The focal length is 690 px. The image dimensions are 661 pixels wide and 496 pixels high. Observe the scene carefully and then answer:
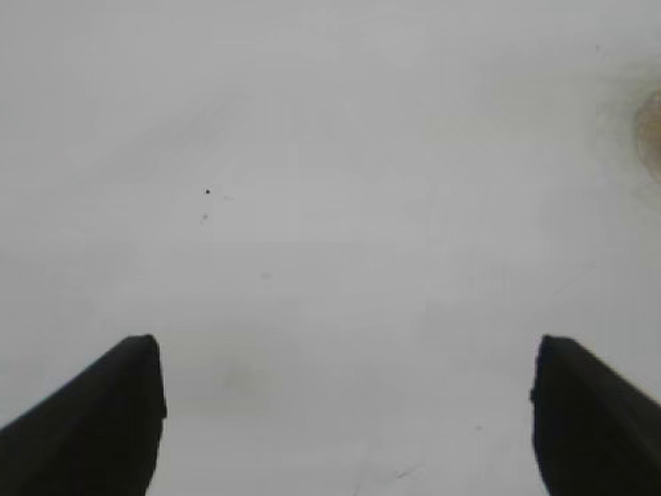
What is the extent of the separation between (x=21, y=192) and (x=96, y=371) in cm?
39.6

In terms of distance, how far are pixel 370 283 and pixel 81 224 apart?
0.622 feet

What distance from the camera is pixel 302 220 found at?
440 mm

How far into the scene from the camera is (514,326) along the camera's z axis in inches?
15.24

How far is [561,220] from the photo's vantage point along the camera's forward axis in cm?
43.1

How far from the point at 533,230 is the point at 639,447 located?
35.5 centimetres

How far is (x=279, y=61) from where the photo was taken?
20.86 inches

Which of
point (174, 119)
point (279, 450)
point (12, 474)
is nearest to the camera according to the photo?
point (12, 474)

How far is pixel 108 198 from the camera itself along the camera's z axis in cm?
45.6

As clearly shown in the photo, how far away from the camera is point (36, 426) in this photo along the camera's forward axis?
3.61 inches

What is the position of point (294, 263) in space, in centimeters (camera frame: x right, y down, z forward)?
(-2.2, 1.0, 42.0)

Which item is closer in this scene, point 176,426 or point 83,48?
point 176,426

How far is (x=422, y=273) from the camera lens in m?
0.411

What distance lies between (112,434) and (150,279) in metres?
0.325

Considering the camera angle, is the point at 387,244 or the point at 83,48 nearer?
the point at 387,244

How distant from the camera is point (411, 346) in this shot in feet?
1.256

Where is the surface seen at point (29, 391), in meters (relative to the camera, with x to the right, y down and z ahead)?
(-0.163, 0.078, 0.383)

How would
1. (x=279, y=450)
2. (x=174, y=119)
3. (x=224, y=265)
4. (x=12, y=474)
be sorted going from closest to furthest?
(x=12, y=474)
(x=279, y=450)
(x=224, y=265)
(x=174, y=119)

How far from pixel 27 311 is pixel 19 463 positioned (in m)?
0.358

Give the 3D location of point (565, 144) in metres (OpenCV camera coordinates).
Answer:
(0.163, -0.072, 0.470)

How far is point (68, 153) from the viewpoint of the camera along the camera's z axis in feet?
1.574

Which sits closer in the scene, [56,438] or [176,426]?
[56,438]
